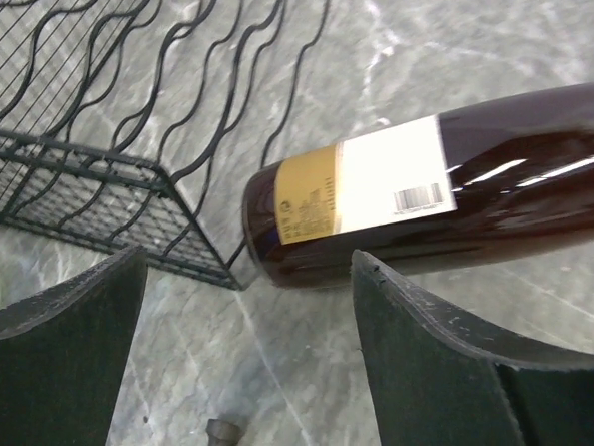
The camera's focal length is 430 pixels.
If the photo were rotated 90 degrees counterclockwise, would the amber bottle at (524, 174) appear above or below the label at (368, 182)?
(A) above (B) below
A
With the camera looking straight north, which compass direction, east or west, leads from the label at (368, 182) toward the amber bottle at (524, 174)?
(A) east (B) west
A
